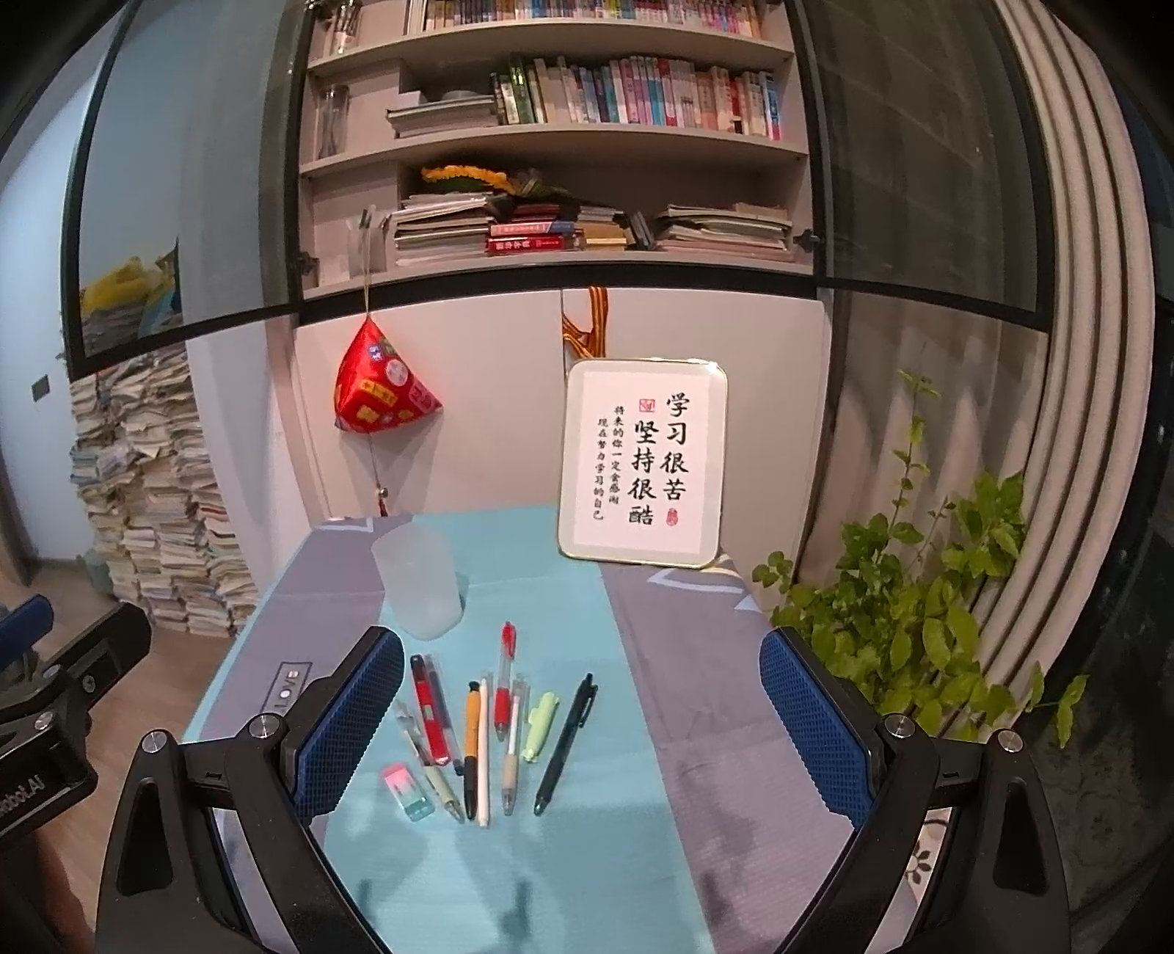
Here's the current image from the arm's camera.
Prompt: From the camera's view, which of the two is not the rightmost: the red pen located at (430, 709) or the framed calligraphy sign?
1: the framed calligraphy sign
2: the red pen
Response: 2

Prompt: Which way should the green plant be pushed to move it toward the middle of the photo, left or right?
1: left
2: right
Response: 1

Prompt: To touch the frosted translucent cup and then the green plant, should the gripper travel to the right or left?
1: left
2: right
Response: 2

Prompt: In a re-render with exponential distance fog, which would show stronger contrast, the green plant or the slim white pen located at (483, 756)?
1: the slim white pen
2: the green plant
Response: 1

